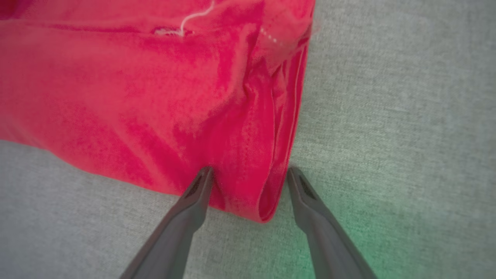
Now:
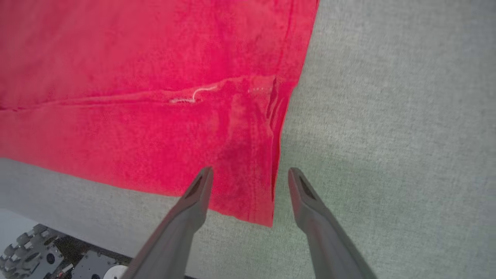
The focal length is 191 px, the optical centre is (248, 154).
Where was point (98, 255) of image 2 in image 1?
out of view
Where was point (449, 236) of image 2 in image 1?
out of view
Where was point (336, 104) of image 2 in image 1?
[400, 240]
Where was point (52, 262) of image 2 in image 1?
out of view
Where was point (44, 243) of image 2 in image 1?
out of view
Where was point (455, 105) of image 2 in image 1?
out of view
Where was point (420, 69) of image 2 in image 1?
out of view
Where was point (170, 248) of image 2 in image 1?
on the gripper
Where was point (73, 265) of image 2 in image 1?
out of view
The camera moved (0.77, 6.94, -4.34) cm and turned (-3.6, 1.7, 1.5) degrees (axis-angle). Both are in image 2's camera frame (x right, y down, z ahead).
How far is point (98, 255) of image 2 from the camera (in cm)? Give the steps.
Match in image 1: out of view, so can't triangulate
Depth by eye ≈ 41.4 cm
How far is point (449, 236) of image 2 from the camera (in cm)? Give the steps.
Match in image 1: out of view, so can't triangulate
Depth by eye ≈ 12.9 cm
